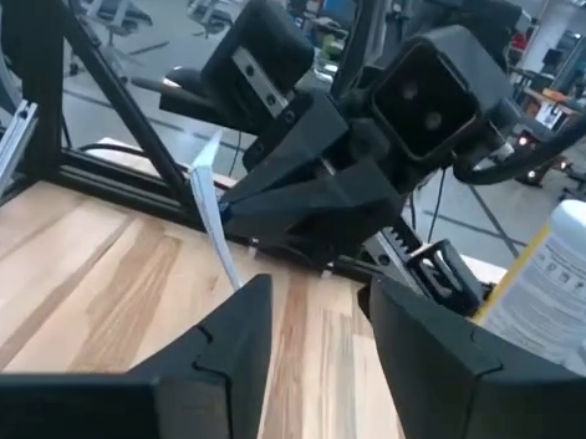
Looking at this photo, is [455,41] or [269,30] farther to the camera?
[269,30]

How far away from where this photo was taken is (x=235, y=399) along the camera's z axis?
6.3 centimetres

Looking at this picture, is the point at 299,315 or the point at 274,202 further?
the point at 299,315

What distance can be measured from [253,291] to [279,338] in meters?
0.368

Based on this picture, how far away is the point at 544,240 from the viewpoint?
456 mm

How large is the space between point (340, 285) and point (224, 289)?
0.166 meters

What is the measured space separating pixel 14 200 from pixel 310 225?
1.550 ft

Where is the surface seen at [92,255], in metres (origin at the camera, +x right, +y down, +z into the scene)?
(-0.230, 0.042, 0.456)

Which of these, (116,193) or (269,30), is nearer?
(269,30)

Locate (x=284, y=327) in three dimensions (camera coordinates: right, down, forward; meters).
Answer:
(-0.010, 0.123, 0.459)

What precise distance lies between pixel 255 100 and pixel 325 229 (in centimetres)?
8.9

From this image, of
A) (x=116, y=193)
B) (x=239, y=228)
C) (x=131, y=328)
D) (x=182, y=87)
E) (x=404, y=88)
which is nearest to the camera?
(x=239, y=228)

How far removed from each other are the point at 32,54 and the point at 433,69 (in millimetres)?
471

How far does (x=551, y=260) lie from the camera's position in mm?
443

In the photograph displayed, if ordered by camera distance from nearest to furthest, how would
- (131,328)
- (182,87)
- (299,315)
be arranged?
(131,328)
(299,315)
(182,87)

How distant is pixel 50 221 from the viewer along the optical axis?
18.90 inches

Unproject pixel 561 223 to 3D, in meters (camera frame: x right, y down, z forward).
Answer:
(0.292, 0.004, 0.442)

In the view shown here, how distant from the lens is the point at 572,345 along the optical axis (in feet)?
1.524

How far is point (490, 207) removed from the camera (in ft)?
12.021

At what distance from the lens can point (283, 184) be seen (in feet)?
0.556

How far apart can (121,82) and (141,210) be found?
170mm

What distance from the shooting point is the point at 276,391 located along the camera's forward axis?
38.6 centimetres

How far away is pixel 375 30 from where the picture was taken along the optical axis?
1.132 feet
